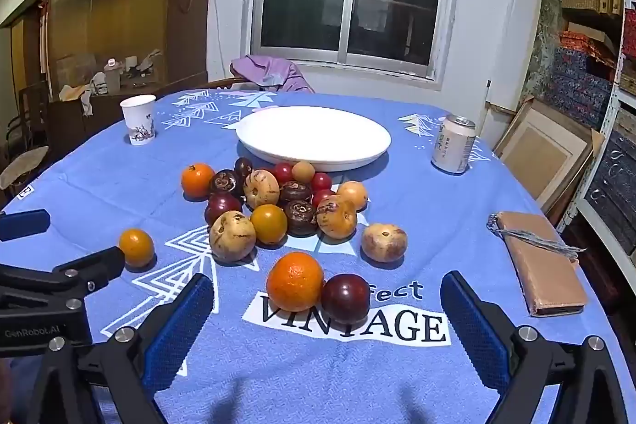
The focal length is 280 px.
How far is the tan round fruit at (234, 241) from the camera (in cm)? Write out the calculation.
Physical size ≈ 4.3 cm
Endpoints: (217, 218), (245, 256)
Size in pixels = √((245 − 217)² + (256 − 218)²) = 47 px
Depth = focal length × physical size / size in pixels = 280 × 4.3 / 47 = 25.6 cm
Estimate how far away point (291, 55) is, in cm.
155.9
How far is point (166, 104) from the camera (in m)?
0.648
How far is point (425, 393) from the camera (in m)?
0.154
